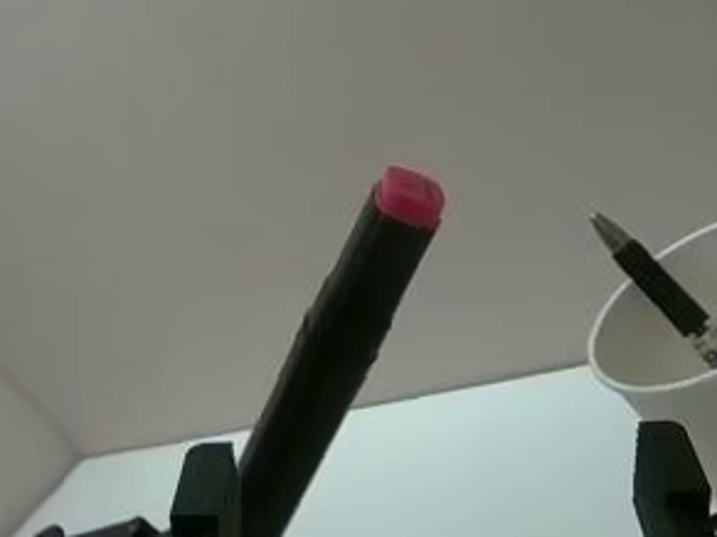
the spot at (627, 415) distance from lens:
50.1 cm
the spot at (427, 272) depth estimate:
58.2 cm
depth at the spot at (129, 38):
58.1 cm
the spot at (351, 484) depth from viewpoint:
62.4 cm
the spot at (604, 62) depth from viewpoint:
43.1 cm
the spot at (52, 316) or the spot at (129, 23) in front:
the spot at (129, 23)
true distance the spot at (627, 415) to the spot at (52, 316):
54.9 cm
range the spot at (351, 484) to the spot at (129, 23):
31.3 cm
